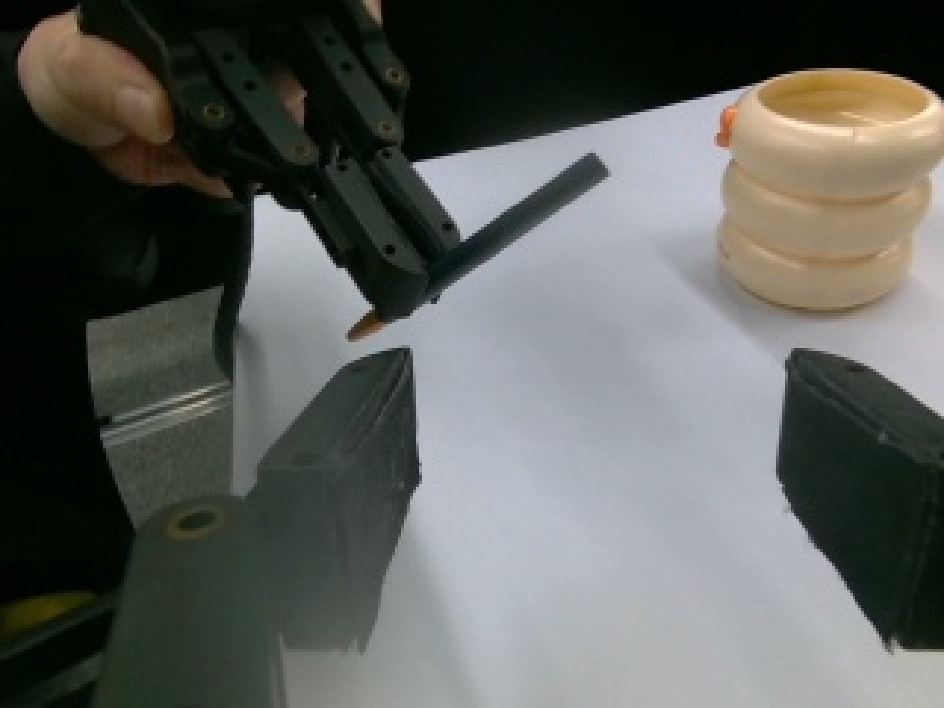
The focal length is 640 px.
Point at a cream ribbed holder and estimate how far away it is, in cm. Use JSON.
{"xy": [833, 134], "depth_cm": 27.9}
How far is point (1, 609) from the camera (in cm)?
32.6
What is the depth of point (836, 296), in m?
0.325
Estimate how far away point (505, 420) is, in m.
0.299
